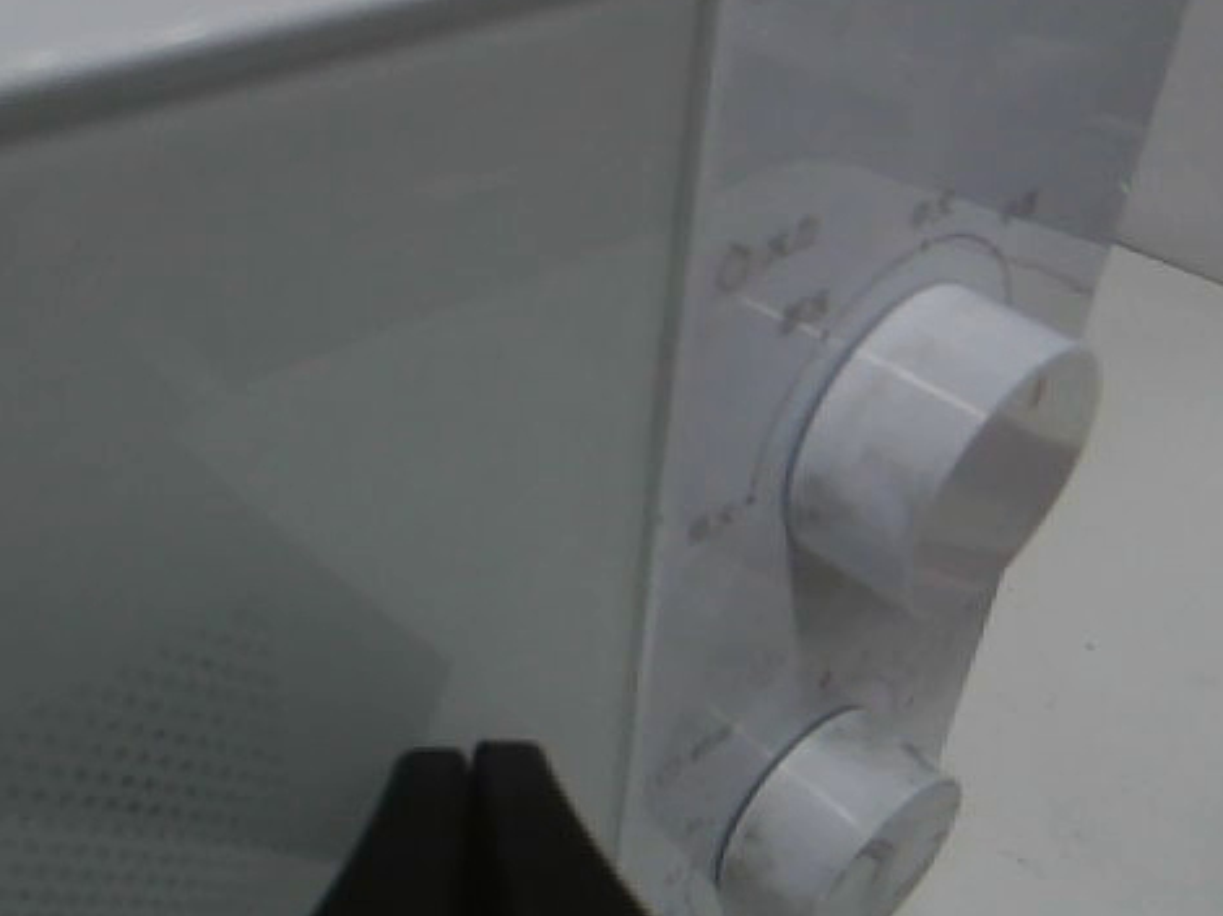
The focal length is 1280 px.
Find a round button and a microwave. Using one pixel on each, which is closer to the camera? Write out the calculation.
Round button: pixel (951, 428), depth: about 15.0 cm
Microwave: pixel (214, 365), depth: about 9.1 cm
Comparison: 9.1 < 15.0
Closer: microwave
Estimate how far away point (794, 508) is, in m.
0.166
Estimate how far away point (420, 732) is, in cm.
13.0
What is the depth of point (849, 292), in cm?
15.4
